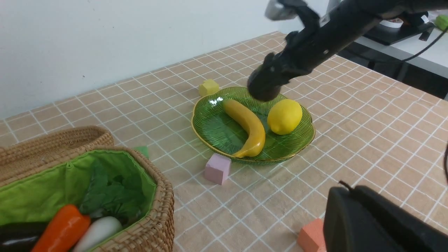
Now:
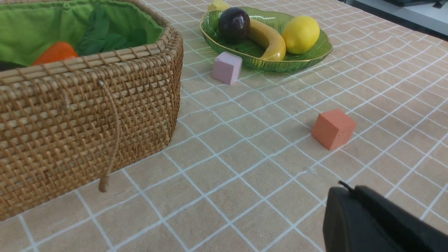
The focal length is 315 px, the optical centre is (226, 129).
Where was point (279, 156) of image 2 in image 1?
out of view
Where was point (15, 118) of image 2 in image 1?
out of view
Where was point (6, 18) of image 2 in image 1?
[19, 189]
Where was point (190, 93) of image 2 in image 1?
[185, 203]
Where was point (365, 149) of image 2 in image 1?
out of view
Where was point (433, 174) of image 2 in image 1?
out of view
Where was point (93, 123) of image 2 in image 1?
out of view
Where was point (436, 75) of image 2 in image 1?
[417, 143]
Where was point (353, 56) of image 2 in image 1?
[337, 128]
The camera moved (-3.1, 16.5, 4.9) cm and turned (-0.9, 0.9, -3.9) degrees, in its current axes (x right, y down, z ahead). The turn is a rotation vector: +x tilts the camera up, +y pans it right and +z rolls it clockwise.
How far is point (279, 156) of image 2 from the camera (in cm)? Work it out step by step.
Match in image 1: out of view, so can't triangulate
Estimated depth ≈ 40.2 cm
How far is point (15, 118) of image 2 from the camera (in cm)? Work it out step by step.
Match in image 1: out of view, so can't triangulate
Estimated depth ≈ 23.2 cm
